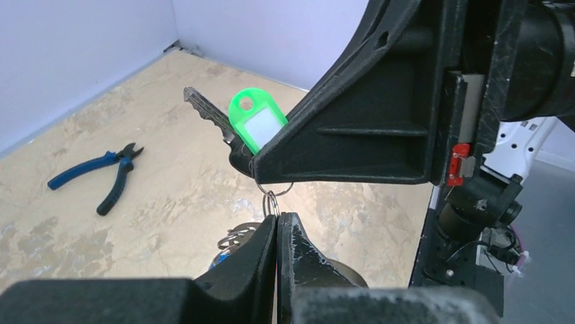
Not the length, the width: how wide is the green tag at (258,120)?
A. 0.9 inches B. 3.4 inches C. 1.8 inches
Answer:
A
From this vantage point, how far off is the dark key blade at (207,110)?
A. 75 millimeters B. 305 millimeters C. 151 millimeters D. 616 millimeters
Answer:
C
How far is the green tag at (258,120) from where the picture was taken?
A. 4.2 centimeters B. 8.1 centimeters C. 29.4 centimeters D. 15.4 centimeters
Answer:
D
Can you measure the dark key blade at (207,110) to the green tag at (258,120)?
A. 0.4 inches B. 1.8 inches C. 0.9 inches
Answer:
C
